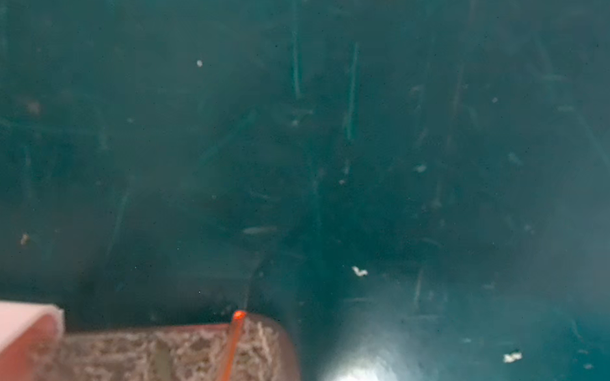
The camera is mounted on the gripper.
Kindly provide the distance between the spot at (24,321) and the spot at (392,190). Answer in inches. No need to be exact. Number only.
3

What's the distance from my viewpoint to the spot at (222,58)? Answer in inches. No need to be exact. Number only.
3

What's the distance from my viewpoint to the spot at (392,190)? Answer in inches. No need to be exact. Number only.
4

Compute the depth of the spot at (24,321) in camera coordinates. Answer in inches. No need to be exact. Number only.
4

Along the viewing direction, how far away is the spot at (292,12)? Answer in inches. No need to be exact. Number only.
3

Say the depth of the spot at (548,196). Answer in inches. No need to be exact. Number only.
4

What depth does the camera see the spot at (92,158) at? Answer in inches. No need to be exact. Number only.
4

